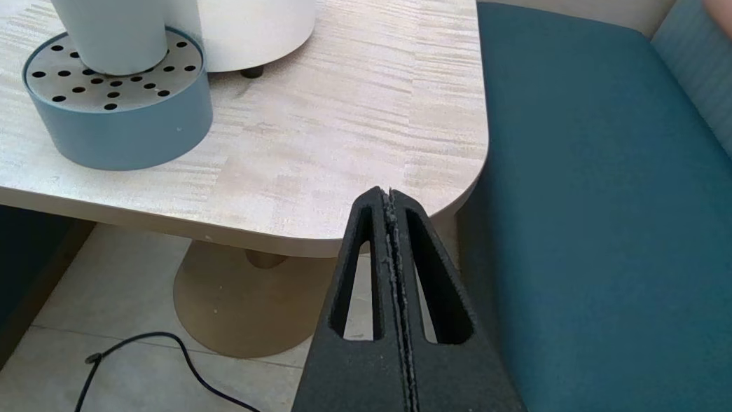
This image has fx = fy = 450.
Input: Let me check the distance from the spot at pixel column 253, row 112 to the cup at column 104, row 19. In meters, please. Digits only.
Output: 0.118
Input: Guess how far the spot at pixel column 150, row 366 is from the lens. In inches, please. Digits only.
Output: 35.2
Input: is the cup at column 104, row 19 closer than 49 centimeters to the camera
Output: Yes.
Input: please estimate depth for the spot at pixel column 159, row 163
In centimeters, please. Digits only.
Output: 31.0
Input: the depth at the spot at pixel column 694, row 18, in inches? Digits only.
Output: 44.4
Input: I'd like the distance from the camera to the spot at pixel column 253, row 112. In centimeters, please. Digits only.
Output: 35.8
